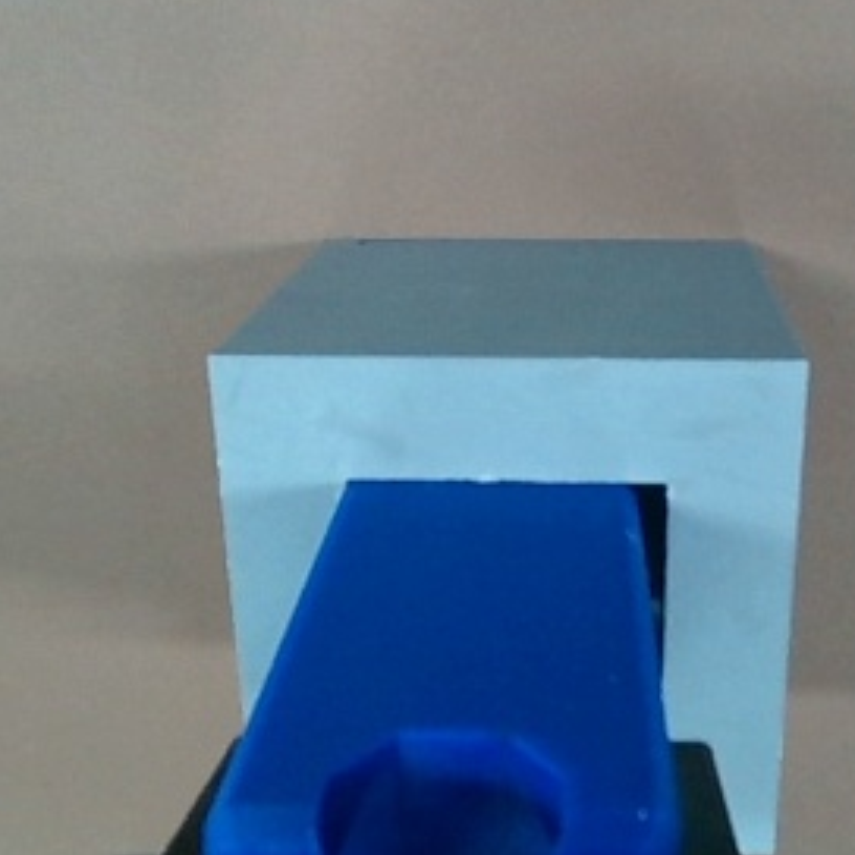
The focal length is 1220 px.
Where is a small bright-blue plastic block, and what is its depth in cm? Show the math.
Location: (441, 837)
Edge pixels: (218, 796), (674, 796)
Span in the image = 674 - 218 = 456 px
True span ~ 4.6 cm
Distance = focal length * true span / span in the image = 1220 * 4.6 / 456 = 12.3 cm
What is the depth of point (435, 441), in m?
0.186
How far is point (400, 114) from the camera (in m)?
0.248
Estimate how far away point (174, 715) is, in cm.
29.5
